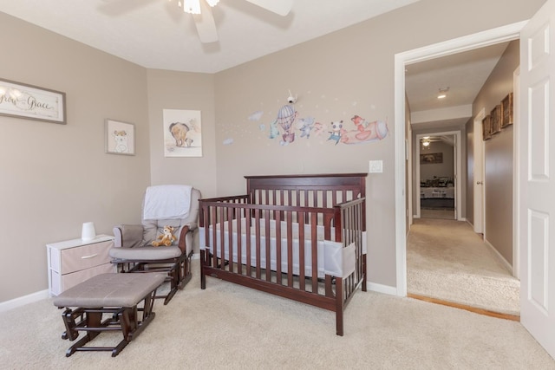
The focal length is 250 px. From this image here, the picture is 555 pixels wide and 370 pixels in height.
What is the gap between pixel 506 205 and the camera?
111 inches

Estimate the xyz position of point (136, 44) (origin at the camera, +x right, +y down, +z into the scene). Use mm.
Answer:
(-1483, -1479, 2611)

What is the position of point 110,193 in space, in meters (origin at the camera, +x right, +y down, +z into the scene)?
(-1.88, 0.10, 2.80)

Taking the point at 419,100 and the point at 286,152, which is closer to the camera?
the point at 286,152

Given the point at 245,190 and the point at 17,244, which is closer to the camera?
the point at 17,244

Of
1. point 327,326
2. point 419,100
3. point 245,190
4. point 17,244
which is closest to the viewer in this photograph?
point 327,326

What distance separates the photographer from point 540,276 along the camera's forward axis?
152 cm

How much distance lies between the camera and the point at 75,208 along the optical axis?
2502 millimetres

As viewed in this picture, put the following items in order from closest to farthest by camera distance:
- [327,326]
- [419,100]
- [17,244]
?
[327,326], [17,244], [419,100]

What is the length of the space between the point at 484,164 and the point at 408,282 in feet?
9.06

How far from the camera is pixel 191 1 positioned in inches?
53.7

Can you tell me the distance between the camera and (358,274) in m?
2.12

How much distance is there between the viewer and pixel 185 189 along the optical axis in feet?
9.23

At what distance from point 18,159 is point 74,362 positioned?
180 cm

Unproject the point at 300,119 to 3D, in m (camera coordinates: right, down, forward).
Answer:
(0.25, -0.71, 2.66)

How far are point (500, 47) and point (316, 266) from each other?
3.09 metres

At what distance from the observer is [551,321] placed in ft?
4.60

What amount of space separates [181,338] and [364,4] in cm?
288

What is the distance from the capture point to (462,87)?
3836 millimetres

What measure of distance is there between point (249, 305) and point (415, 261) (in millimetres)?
2164

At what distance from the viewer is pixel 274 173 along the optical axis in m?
2.87

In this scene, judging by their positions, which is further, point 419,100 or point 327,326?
point 419,100

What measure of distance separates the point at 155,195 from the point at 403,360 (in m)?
2.64
